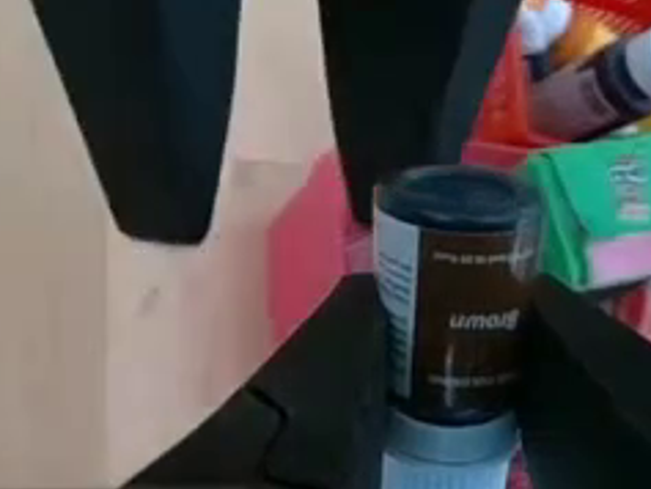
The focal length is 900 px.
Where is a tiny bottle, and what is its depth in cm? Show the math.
Location: (611, 89)
Opposite edges: (617, 41), (648, 114)
Span in pixels = sqrt((648 - 617)^2 + (114 - 41)^2) = 79 px
Real span: about 3.2 cm
Distance = focal length * real span / span in pixels = 900 * 3.2 / 79 = 36.5 cm
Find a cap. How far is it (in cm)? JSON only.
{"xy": [446, 460], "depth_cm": 9.6}
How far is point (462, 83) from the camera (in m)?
0.108
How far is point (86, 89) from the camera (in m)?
0.086
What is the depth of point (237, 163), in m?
0.343
